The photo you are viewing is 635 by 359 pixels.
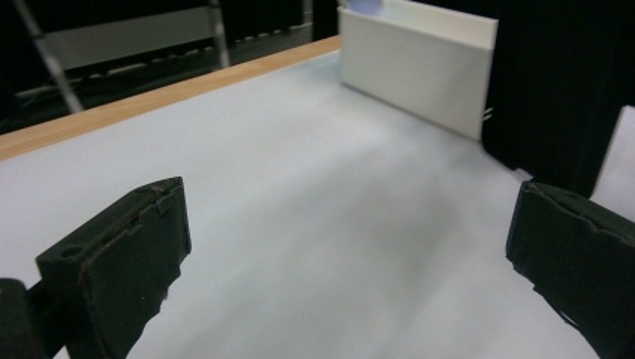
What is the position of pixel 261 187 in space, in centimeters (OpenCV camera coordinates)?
(-4.7, 0.7, 28.1)

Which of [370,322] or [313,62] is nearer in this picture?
[370,322]

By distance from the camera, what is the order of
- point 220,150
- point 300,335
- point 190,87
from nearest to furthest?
point 300,335, point 220,150, point 190,87

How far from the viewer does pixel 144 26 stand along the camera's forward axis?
4.786 feet

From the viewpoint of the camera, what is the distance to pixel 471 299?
0.674 feet

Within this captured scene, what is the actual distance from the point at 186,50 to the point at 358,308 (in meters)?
2.27

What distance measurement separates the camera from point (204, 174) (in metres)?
0.29

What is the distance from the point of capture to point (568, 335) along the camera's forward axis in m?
0.19

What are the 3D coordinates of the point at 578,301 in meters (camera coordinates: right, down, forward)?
(0.058, 0.027, 0.071)

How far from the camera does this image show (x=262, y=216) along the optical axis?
0.839ft

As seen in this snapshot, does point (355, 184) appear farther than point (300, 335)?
Yes

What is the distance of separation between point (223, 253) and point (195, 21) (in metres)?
1.69

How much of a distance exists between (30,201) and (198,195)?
0.13 metres

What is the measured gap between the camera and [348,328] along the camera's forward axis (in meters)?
0.19

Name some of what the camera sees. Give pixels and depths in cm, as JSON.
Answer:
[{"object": "white wall", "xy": [418, 68], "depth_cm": 34.4}]

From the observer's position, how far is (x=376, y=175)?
11.72 inches

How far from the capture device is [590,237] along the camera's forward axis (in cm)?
6.8

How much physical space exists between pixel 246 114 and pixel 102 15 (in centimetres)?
148.0
